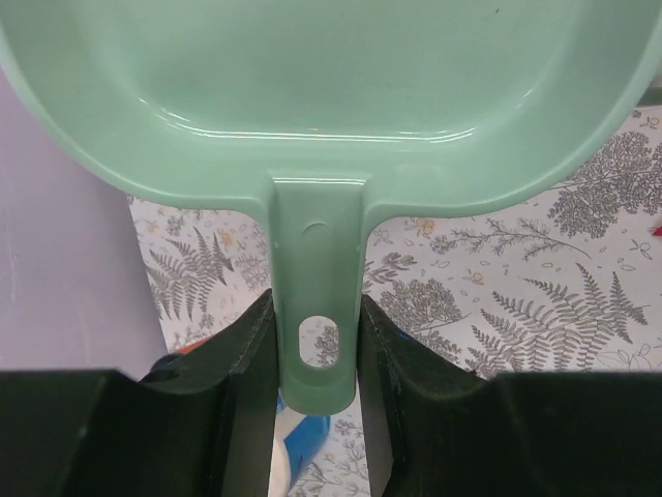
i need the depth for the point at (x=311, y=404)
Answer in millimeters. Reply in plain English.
Maybe 133 mm.
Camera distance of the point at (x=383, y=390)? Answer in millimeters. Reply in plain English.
I'd say 68 mm.
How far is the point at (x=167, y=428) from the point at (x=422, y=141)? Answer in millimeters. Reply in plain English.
97 mm
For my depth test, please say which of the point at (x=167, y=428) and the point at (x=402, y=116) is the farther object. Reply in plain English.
The point at (x=402, y=116), I'd say.
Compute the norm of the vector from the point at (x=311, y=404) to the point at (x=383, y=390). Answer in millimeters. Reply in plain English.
71 mm or so.
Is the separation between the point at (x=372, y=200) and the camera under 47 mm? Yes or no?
No
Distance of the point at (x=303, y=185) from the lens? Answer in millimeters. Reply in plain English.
Close to 103 mm.
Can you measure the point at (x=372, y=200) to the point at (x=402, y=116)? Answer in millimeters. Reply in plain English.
About 27 mm apart.
